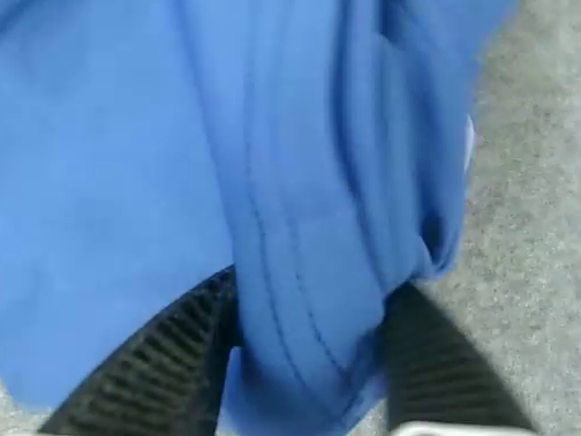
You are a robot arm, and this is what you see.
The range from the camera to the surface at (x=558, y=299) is 24.1 centimetres.
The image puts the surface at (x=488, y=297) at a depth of 23.8 centimetres.
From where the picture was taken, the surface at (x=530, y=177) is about 22.0 centimetres away.
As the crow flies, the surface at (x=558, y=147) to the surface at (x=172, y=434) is 19.6 centimetres.
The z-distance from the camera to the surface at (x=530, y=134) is 21.4 centimetres.
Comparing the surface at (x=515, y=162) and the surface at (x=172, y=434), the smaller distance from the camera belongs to the surface at (x=172, y=434).
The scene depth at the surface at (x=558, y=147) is 21.7 centimetres.
